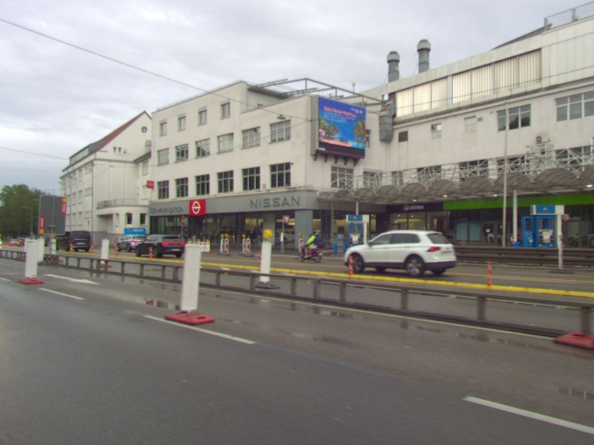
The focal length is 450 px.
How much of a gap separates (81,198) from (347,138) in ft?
195

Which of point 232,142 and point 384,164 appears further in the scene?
point 232,142

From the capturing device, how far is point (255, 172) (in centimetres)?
4486

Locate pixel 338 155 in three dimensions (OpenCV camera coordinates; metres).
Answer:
(3.83, -5.95, 41.08)

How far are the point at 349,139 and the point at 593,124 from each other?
63.9 ft

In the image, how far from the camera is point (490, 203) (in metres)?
36.8

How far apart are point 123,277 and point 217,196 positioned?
33.7 m

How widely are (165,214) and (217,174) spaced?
10724mm

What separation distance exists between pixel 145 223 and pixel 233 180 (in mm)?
25835

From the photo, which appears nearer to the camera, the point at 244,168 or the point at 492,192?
the point at 492,192

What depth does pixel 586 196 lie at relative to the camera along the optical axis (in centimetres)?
3094

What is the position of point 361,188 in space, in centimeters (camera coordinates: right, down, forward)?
(635, -322, 4387)

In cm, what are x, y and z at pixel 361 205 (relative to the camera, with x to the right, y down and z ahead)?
(632, -162, 4360)

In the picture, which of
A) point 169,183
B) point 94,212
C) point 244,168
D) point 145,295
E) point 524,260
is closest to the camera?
point 145,295

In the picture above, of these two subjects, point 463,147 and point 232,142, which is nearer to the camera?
point 463,147

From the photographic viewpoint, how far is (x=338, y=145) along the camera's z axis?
133ft

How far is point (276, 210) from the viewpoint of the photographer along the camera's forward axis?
42.0 metres

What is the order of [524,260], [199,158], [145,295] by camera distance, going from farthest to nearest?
[199,158] > [524,260] > [145,295]

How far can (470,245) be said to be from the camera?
15030 mm

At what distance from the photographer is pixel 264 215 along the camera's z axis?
48.5 metres

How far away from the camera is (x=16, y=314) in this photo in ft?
27.5

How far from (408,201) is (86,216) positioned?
60073 millimetres

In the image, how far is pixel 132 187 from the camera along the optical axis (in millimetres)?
76797
